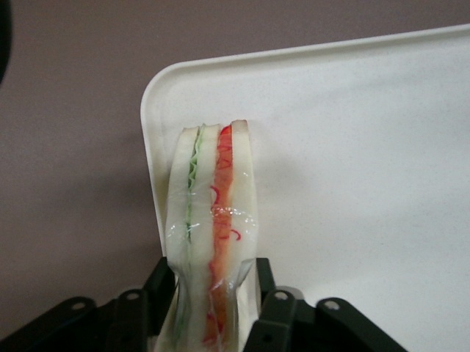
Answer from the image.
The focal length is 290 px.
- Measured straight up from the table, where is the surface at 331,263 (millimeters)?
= 0
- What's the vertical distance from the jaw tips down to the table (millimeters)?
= 55
